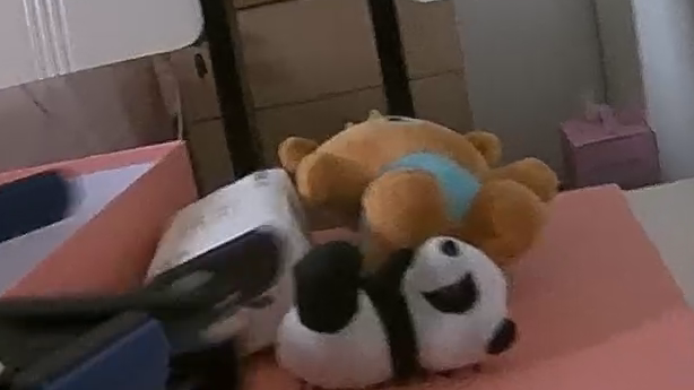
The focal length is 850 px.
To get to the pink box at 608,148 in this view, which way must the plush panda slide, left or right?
right
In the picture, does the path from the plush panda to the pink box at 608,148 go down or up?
up
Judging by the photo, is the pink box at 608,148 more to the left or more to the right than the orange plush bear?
right
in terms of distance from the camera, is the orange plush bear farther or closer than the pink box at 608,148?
closer
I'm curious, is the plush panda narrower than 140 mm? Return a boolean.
true
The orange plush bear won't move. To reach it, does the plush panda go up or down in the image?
up
